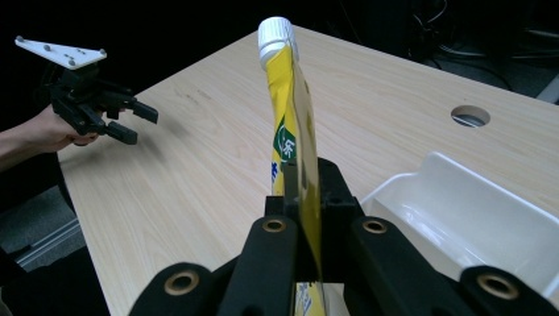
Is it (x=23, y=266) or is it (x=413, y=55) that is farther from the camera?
(x=413, y=55)

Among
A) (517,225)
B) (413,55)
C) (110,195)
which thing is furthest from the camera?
(413,55)

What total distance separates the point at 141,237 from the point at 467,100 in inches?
19.88

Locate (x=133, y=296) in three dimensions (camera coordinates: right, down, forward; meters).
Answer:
(-0.164, 0.157, 0.323)

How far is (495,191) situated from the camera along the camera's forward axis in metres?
0.229

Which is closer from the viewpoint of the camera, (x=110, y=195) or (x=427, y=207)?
(x=427, y=207)

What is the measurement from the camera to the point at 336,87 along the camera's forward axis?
0.510 m

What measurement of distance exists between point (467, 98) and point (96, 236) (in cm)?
57.4

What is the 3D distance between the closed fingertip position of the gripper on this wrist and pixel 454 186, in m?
0.215

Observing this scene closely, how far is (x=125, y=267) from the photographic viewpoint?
13.74 inches

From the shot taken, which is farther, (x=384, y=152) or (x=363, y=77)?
(x=363, y=77)

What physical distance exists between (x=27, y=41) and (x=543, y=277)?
595 mm

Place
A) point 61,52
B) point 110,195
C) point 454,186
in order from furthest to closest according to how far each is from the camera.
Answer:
point 110,195
point 61,52
point 454,186

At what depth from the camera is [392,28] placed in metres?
1.365

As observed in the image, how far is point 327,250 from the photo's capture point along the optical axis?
8.1 cm

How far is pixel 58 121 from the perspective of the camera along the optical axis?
0.422 meters

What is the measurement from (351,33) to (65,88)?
4.650ft

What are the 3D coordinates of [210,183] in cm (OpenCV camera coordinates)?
(-9.9, 3.6, 41.6)

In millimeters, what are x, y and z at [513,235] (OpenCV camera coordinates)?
(194, 63, 234)

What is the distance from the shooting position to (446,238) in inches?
11.50

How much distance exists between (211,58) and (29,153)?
0.404 m

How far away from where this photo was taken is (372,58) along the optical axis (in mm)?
551

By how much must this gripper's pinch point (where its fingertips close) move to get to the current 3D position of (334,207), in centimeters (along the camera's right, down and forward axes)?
(0.6, 0.5, -3.4)

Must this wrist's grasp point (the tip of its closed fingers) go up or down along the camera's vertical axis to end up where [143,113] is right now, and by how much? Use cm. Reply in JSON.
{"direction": "up", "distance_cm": 8.0}

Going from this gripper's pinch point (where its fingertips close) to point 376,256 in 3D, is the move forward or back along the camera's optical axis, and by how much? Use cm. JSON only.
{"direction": "back", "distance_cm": 5.2}

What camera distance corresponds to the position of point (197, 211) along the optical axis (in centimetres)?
38.6

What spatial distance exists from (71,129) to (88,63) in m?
0.103
